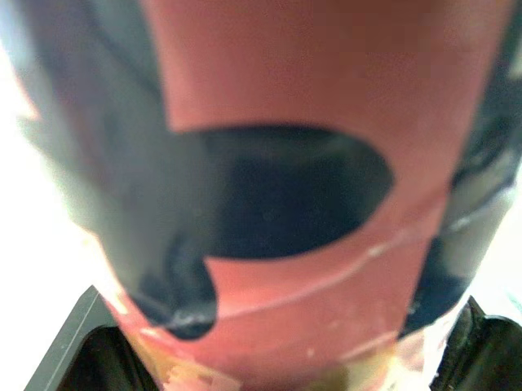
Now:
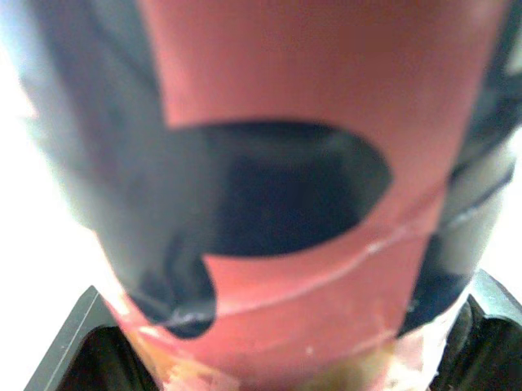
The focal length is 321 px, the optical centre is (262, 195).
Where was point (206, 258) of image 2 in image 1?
moved
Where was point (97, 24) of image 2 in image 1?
moved
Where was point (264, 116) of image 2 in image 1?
moved
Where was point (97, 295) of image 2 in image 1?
on the gripper
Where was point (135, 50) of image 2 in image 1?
moved
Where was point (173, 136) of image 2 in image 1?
moved
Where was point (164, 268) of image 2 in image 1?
on the gripper
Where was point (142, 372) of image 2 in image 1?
on the gripper
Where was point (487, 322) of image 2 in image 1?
on the gripper
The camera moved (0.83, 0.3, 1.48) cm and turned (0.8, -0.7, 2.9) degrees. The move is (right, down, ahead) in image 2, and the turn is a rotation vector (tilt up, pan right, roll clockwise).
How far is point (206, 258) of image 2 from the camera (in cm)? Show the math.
Same point in image 1: it moved, so can't triangulate
Depth by eye ≈ 5.0 cm
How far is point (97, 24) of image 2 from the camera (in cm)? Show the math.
Same point in image 1: it moved, so can't triangulate
Depth by eye ≈ 3.9 cm
